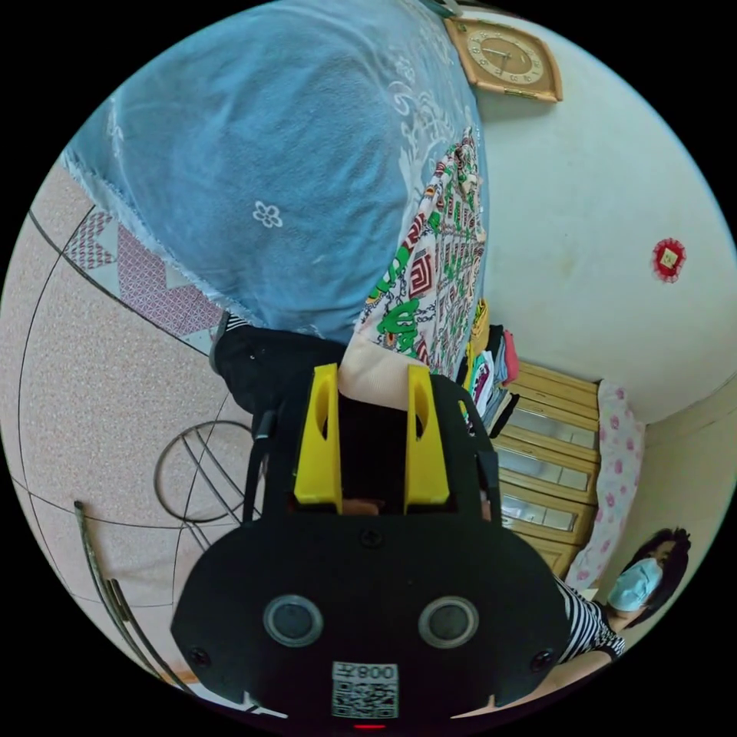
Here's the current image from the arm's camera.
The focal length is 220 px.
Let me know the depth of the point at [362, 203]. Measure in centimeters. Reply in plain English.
The camera sees the point at [362, 203] at a depth of 12.2 centimeters.
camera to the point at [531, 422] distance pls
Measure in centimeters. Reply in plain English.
From the viewpoint of this photo, the point at [531, 422] is 169.2 centimeters away.
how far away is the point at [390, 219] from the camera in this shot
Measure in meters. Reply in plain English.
Along the camera's viewing axis, the point at [390, 219] is 0.147 meters out.
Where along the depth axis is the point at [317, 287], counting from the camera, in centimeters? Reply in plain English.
The range from the camera to the point at [317, 287] is 19.0 centimeters.
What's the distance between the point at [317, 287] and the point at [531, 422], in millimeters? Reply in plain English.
Measured point to point, the point at [317, 287] and the point at [531, 422] are 2249 millimeters apart.
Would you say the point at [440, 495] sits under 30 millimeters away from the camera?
No.
